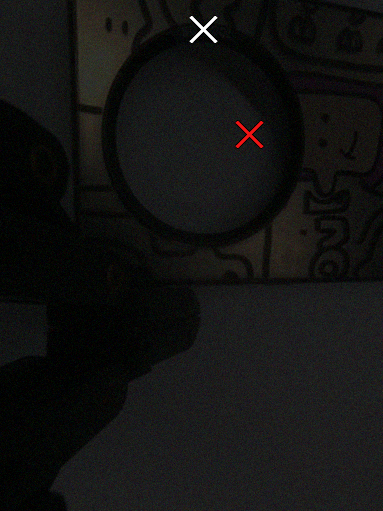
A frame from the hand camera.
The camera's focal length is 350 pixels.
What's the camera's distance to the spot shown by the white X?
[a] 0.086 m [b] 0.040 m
[a] 0.086 m
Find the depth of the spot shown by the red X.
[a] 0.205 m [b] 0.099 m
[b] 0.099 m
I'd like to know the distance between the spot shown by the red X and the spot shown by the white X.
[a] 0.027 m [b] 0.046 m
[a] 0.027 m
